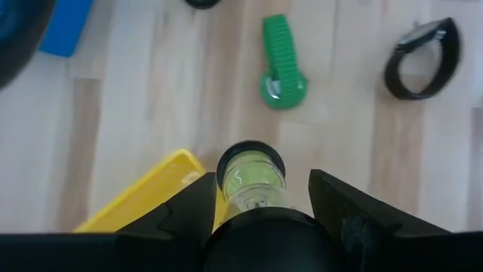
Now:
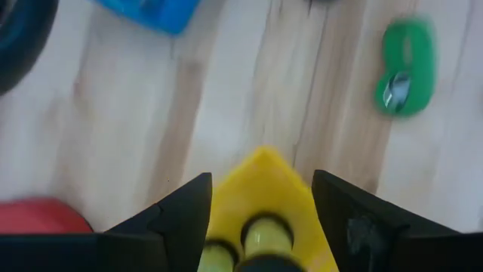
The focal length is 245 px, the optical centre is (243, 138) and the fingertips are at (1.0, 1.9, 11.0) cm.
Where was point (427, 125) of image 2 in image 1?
[312, 113]
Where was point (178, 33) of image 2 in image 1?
[70, 56]
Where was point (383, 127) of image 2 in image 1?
[272, 118]
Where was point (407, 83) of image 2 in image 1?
[278, 82]
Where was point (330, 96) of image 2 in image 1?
[221, 94]
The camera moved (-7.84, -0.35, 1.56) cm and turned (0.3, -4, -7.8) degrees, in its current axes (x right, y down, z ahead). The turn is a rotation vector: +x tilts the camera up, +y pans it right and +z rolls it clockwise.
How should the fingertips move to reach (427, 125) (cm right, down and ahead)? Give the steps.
Match in image 1: (312, 113)
Lens distortion: small
Without the rotation = (312, 113) rotated by (-0.3, 4, 7.8) degrees = (334, 125)
Shift in x = 334 − 427 = -93 px
Pixels from centre = 334 − 243 = 91 px
Depth = (focal length × move right − pixels from centre × move ahead) ÷ shift = (245 × (-7.84) − 91 × 1.56) ÷ (-93) = (-1920.8 − 141.96) ÷ (-93) = -2062.76 ÷ (-93) = 22.2 cm
Right of the camera ≈ 16.9 cm
Down from the camera ≈ -1.2 cm
Offset = (right, down, depth) − fingertips = (16.9, -1.2, 22.2) − (1.0, 1.9, 11.0) = (15.9, -3.1, 11.2) cm
Between the fingers? no
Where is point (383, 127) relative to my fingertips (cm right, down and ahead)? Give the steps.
Match in image 1: (272, 118)
Lens distortion: small
Without the rotation = (272, 118) rotated by (-0.3, 4, 7.8) degrees = (292, 124)
Shift in x = 292 − 383 = -91 px
Pixels from centre = 292 − 243 = 49 px
Depth = (focal length × move right − pixels from centre × move ahead) ÷ shift = (245 × (-7.84) − 49 × 1.56) ÷ (-91) = (-1920.8 − 76.44) ÷ (-91) = -1997.24 ÷ (-91) = 21.9 cm
Right of the camera = (x − centre x) × depth ÷ focal length = (383 − 243) × 21.9 ÷ 245 = 12.5 cm
Down from the camera = (y − centre y) × depth ÷ focal length = (127 − 138) × 21.9 ÷ 245 = -1.0 cm
Offset = (right, down, depth) − fingertips = (12.5, -1.0, 21.9) − (1.0, 1.9, 11.0) = (11.5, -2.9, 10.9) cm
Between the fingers? no
